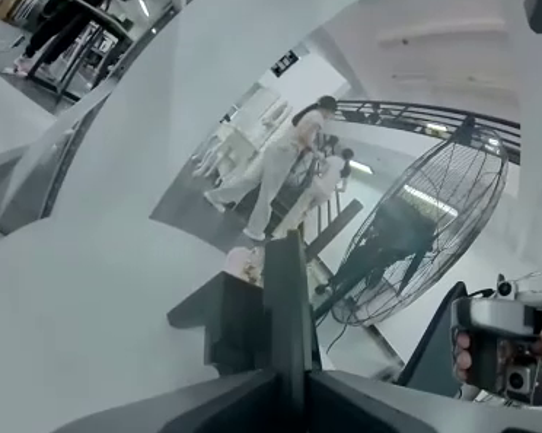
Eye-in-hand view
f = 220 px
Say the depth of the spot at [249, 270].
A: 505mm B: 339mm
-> B
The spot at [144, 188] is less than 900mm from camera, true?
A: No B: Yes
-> B
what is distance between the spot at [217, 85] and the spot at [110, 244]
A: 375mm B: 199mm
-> A
